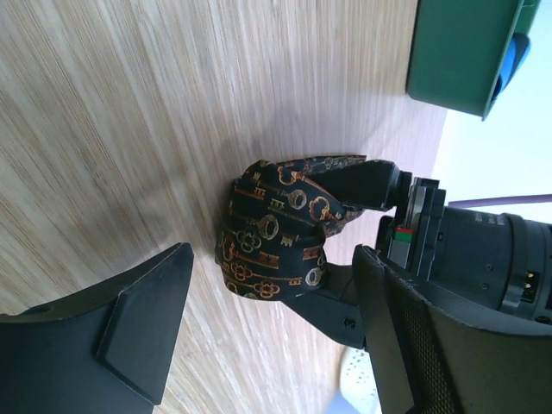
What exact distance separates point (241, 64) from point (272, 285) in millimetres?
103

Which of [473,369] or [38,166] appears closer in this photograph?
[473,369]

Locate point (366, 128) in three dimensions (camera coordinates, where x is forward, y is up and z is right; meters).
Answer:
(0.314, 0.073, 0.083)

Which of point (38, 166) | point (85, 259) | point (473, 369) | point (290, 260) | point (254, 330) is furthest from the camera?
point (254, 330)

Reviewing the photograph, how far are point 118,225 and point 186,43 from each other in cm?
7.6

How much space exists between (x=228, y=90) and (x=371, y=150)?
22.7cm

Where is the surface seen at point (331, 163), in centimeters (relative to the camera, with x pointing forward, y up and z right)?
(26.0, 3.3, 4.2)

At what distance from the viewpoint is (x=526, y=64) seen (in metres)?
0.53

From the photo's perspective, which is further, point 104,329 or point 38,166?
point 38,166

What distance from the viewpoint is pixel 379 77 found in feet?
0.98

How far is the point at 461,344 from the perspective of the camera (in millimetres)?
64

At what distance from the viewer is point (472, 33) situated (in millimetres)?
296

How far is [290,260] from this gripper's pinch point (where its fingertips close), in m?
0.01

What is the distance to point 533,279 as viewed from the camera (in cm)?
15.0

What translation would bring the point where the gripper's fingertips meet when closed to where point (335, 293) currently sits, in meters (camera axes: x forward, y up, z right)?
(0.014, -0.024, 0.031)

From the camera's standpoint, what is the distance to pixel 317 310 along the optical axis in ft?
0.54

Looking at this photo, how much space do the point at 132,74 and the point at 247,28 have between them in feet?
0.20

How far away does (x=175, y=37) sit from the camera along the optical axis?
0.409 ft

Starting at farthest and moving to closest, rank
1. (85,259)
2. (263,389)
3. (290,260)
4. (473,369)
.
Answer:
(263,389)
(290,260)
(85,259)
(473,369)

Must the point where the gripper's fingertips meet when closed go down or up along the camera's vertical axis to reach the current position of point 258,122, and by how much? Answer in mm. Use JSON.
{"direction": "up", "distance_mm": 63}

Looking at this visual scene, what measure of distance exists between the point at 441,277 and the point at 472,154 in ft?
2.02

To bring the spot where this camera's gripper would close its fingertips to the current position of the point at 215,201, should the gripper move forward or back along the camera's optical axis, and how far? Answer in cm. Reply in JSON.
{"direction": "forward", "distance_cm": 2.6}

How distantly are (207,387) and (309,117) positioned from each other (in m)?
0.20

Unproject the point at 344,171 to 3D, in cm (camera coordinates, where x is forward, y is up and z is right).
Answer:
(15.7, 1.6, 3.1)

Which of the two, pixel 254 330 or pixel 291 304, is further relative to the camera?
pixel 254 330

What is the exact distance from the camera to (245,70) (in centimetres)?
16.0

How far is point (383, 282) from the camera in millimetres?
110
